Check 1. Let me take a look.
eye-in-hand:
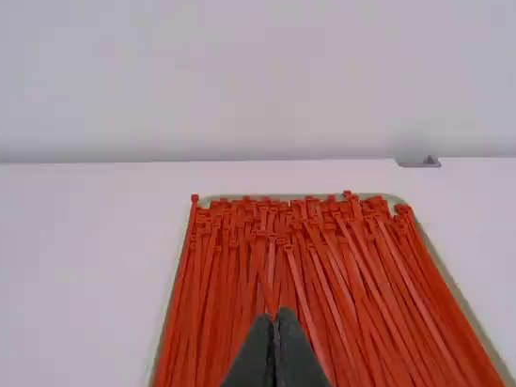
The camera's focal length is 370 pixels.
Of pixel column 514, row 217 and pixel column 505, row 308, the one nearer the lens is pixel column 505, row 308.
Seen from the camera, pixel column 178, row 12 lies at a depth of 19.0 inches.
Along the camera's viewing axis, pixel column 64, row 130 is 22.2 inches out.
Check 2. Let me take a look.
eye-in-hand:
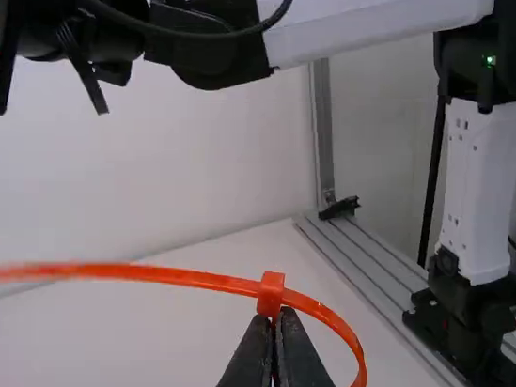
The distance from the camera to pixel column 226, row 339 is 24.0 inches.
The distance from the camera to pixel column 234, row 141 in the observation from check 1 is 22.7 inches.
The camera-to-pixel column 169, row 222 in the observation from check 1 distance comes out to 17.0 inches.
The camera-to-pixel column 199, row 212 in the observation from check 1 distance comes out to 16.9 inches.
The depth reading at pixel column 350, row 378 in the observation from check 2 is 20.0 inches.
